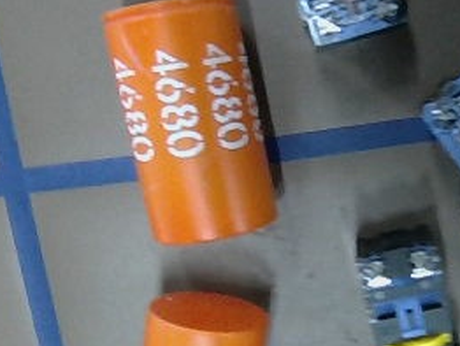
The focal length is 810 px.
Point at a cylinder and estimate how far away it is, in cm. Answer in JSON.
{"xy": [178, 55], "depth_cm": 26.0}
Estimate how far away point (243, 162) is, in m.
0.273
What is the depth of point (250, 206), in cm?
27.7
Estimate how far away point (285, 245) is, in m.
0.319
